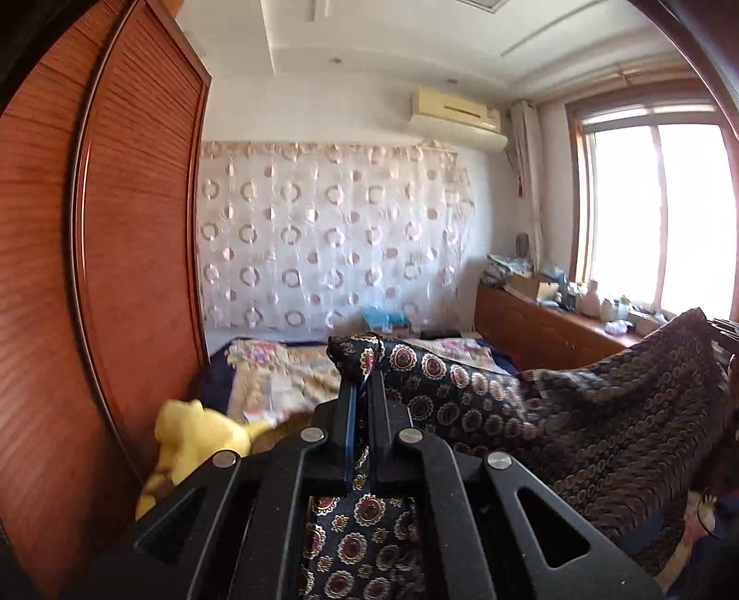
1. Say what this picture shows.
A gripper holds a dark patterned cloth in a bedroom with a bed, wooden sliding doors and a bright window.
2. Verify: the point at (607, 298) has smaller depth from the camera than the yellow plush toy near (194, 434). Return a boolean.
False
3. How far from the camera would you say the point at (346, 269) is? Measure in m.
About 2.03 m.
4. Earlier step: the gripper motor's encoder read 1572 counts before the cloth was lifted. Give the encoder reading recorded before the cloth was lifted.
1572 counts
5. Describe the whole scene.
The view is of a bedroom with reddish-brown wooden doors on the left, a bed against the far wall and a bright window on the right. A sheer curtain with ring patterns hangs behind the bed, and a wooden cabinet under the window is cluttered with items. In the foreground, a black gripper holds up a dark cloth with round patterns.
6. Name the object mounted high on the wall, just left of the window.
An air conditioner
